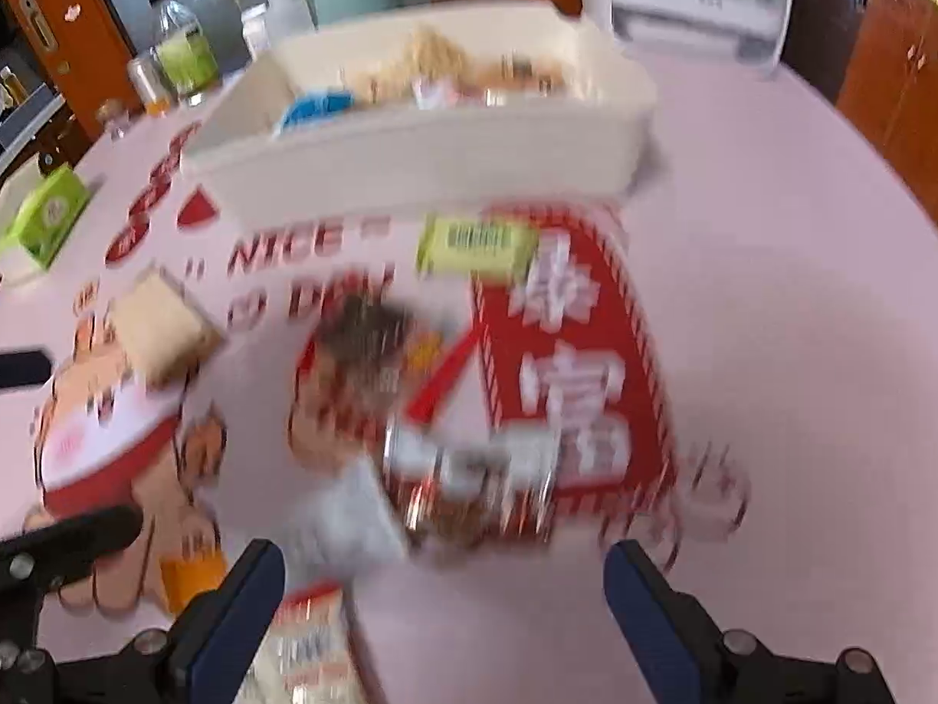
[request] Which horizontal direction does the beige wafer pack at (x=163, y=327) take toward the cracker pack at (x=309, y=679) in this image, right or left?
[reply] right
[request] Getting the yellow-green pack at (x=477, y=244) to the beige wafer pack at (x=163, y=327) means moving it which way on screen, right or left?
[reply] left
[request] Which way must the dark brown pack at (x=366, y=350) move to reach the beige wafer pack at (x=163, y=327), left or right?
[reply] left
